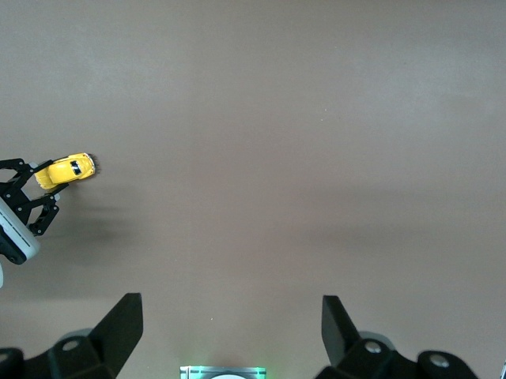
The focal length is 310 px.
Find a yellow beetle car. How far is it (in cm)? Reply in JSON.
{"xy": [73, 167], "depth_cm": 53.4}
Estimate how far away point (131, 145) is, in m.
0.572
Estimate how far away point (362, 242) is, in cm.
63.5
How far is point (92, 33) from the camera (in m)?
0.524
